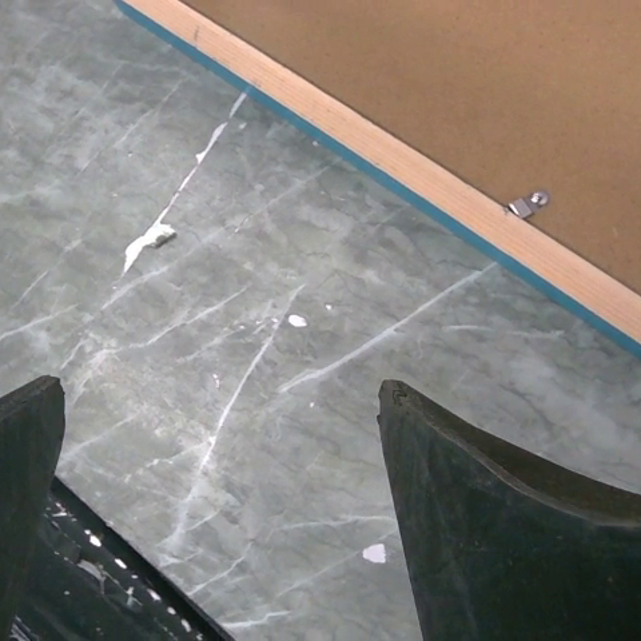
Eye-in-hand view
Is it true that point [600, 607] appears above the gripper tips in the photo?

No.

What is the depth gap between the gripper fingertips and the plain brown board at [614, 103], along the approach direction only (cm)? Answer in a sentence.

Along the tool axis, the plain brown board at [614, 103] sits beyond the tool tip by 13.1 cm.

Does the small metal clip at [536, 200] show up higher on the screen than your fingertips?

Yes.

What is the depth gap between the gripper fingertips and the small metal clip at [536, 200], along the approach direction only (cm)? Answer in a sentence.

Along the tool axis, the small metal clip at [536, 200] sits beyond the tool tip by 10.5 cm.

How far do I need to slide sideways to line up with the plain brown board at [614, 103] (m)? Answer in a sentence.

The left/right displacement of the plain brown board at [614, 103] relative to the tool tip is 0.154 m right.

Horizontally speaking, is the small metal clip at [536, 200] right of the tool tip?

Yes

